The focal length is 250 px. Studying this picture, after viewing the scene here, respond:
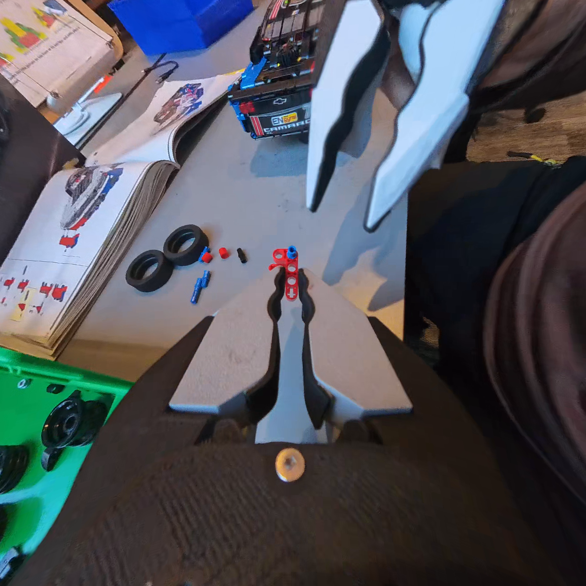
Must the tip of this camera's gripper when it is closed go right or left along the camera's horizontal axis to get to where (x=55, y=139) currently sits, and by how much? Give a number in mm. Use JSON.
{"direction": "left", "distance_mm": 357}

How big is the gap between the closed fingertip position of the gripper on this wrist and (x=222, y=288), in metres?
0.089

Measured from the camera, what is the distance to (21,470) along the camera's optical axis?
17.8 centimetres

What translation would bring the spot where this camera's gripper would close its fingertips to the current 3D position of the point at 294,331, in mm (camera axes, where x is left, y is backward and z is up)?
(-1, -27, -43)

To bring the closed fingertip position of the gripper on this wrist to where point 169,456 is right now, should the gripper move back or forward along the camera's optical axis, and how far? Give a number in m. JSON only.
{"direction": "back", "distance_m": 0.101}

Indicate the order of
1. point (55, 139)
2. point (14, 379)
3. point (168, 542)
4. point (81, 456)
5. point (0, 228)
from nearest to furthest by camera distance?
point (168, 542)
point (81, 456)
point (14, 379)
point (0, 228)
point (55, 139)

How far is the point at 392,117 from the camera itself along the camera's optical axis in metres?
0.264

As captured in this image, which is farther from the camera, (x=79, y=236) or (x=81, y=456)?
(x=79, y=236)

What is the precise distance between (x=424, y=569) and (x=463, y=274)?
0.297 metres

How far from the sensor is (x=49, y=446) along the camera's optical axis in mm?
164

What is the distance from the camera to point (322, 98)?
134 mm

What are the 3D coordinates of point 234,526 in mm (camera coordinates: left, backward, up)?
(10, -42, -40)

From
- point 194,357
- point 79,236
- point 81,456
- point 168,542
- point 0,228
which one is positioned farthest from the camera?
point 0,228

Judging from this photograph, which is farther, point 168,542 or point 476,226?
point 476,226

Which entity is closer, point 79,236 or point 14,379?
point 14,379

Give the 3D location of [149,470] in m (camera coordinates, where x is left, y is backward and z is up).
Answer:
(0.029, -0.049, -0.035)

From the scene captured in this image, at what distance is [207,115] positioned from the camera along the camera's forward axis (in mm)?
392

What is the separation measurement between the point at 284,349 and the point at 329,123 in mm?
140

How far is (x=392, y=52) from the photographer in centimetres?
15.1

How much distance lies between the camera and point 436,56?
0.347 ft

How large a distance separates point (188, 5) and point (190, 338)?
1065mm

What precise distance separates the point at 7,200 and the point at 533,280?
0.598 metres

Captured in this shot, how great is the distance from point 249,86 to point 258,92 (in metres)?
0.028

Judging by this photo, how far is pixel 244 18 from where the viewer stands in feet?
1.927

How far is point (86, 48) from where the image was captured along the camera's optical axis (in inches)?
18.48

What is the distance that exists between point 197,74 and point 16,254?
1.512 feet

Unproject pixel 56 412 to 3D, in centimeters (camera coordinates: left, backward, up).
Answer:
(16.9, -17.6, -8.6)
